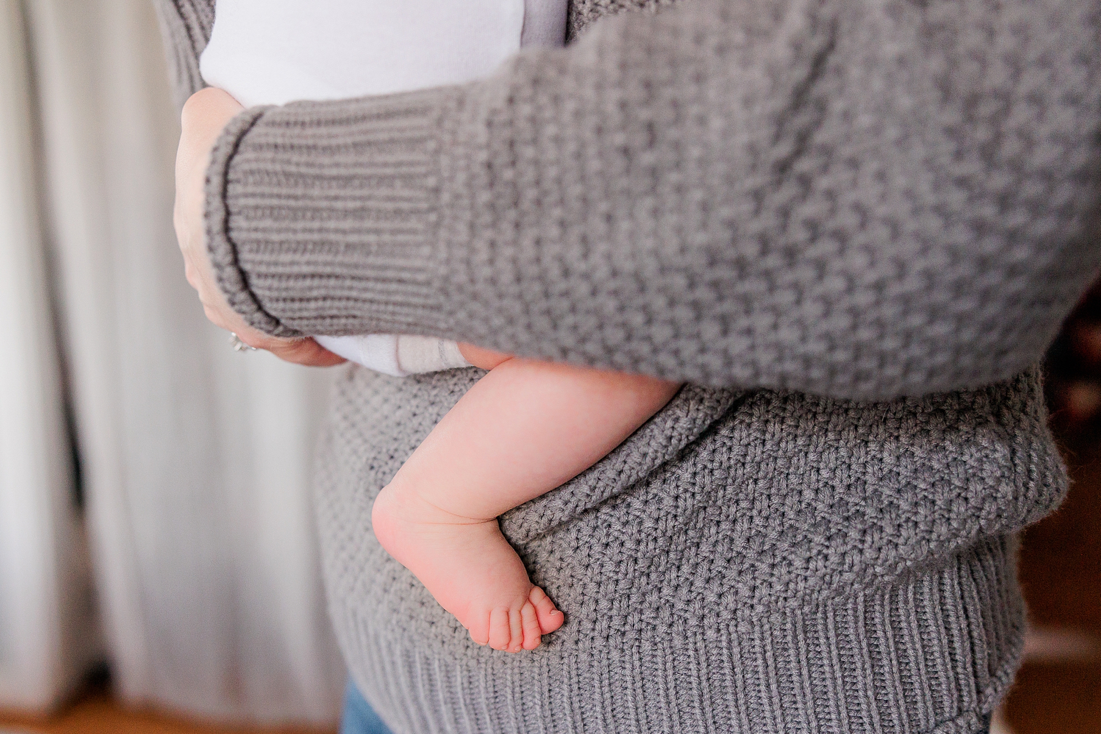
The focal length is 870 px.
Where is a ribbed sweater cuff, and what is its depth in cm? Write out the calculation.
Position in the image: (327, 216)
Endpoints: (296, 335), (358, 102)
Span in the image = sqrt((358 - 296)**2 + (335 - 102)**2) = 241 px
Real span ~ 10.0 cm
Distance = focal length * real span / span in the image = 870 * 10.0 / 241 = 36.1 cm
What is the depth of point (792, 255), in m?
0.301
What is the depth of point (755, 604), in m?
0.414
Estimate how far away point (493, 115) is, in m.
0.321
